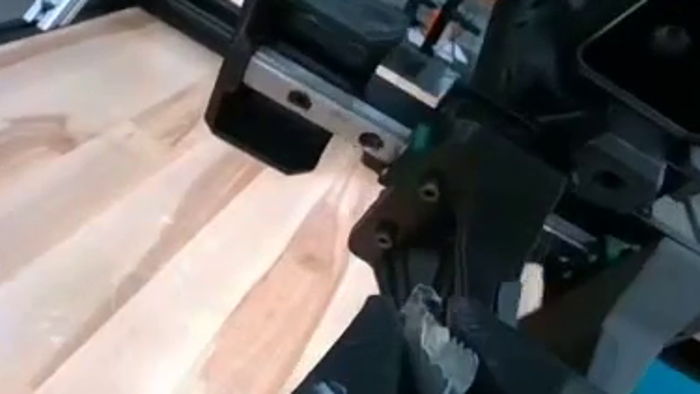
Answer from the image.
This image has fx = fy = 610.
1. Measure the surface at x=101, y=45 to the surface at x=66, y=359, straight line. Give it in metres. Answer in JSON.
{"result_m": 0.293}
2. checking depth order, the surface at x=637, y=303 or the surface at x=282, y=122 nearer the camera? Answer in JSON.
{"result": "surface at x=637, y=303"}
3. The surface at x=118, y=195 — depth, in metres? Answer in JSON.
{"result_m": 0.354}
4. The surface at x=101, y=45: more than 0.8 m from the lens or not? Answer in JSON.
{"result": false}
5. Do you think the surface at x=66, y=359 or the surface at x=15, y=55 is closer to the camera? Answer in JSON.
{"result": "surface at x=66, y=359"}
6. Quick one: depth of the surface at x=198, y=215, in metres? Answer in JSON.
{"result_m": 0.370}
